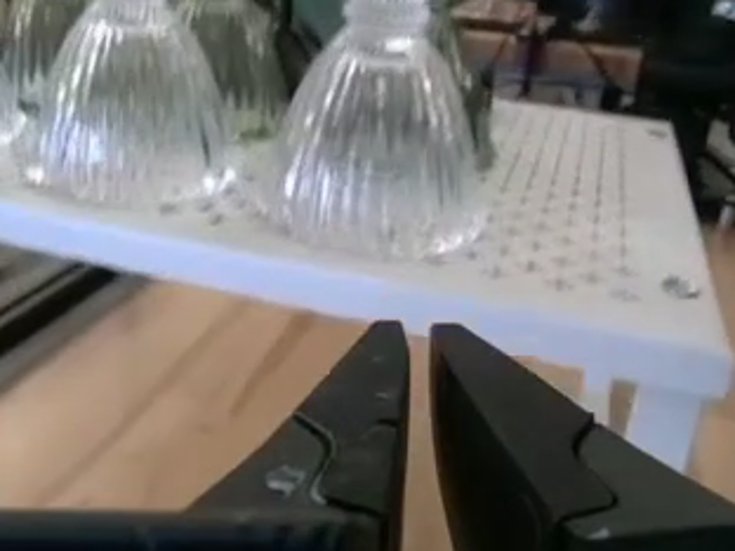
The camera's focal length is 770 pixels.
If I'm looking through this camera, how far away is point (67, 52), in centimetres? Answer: about 22.3 cm
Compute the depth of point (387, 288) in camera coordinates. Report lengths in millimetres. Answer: about 189 mm
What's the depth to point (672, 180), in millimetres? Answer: about 284 mm
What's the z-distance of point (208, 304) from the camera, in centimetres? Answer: about 48.1 cm
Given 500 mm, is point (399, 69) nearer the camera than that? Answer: yes
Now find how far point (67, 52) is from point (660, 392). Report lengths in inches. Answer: about 7.4 in
